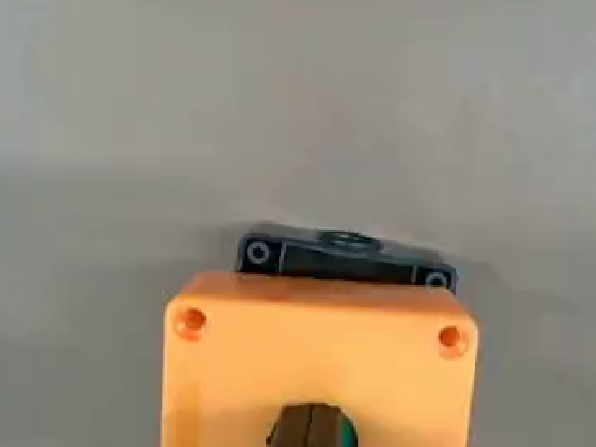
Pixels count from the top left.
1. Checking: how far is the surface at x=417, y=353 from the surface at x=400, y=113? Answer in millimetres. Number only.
97
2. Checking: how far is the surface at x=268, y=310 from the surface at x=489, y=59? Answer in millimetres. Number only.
125
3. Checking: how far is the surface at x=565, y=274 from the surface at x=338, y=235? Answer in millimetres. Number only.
86
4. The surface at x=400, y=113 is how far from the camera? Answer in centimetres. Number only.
22.5
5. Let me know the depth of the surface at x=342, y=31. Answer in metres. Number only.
0.223
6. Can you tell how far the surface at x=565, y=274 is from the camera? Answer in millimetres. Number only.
229
